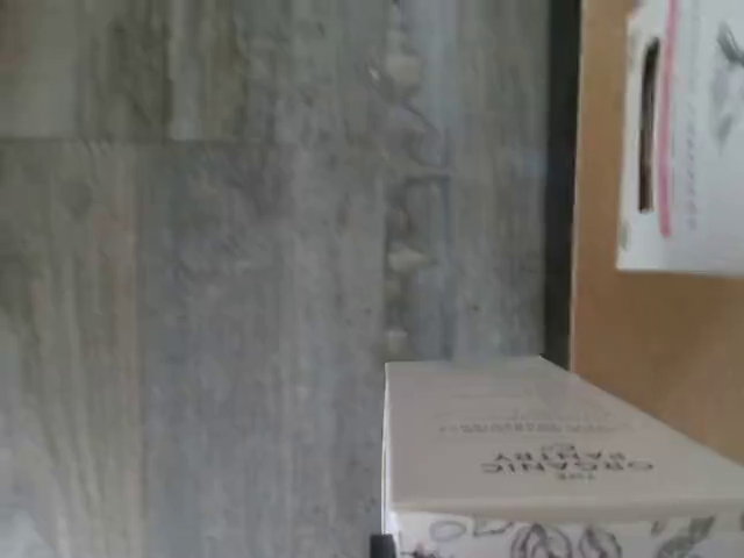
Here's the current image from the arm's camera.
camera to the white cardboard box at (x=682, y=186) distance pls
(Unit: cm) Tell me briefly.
26.4 centimeters or so.
